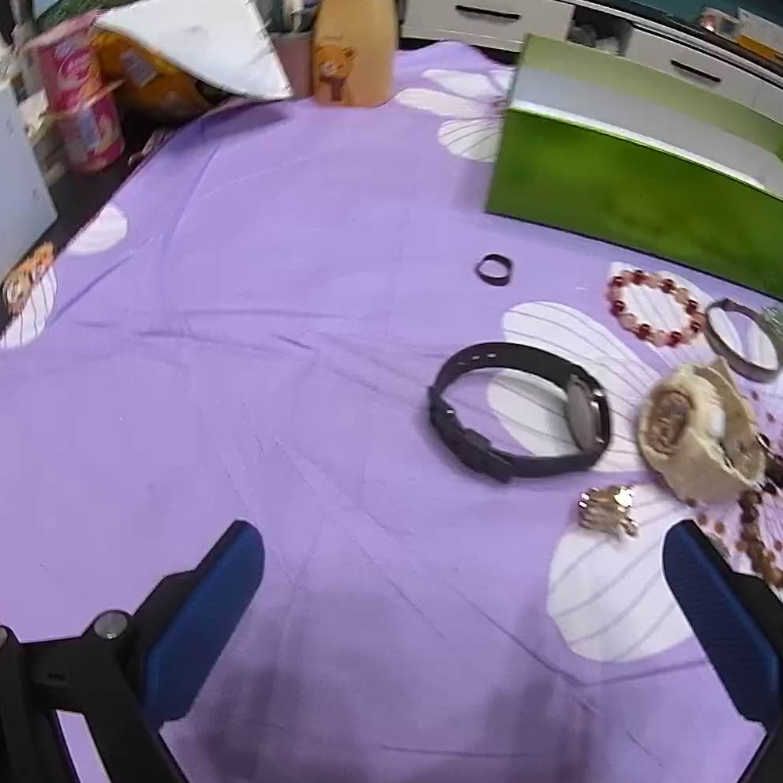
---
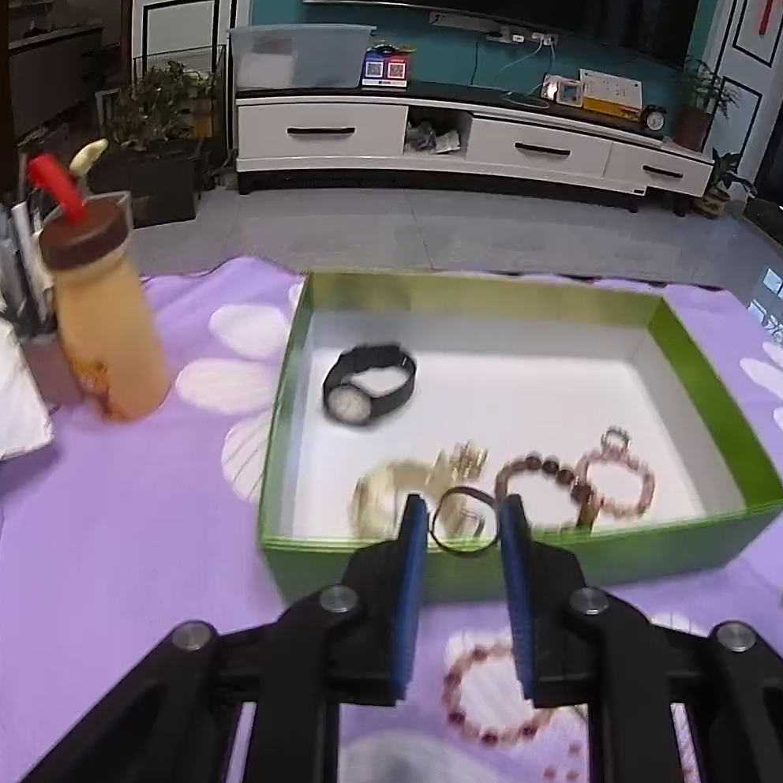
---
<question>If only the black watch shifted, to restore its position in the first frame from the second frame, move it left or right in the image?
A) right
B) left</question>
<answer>A</answer>
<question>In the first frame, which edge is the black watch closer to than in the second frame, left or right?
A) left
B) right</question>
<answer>B</answer>
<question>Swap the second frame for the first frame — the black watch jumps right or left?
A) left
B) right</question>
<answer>B</answer>
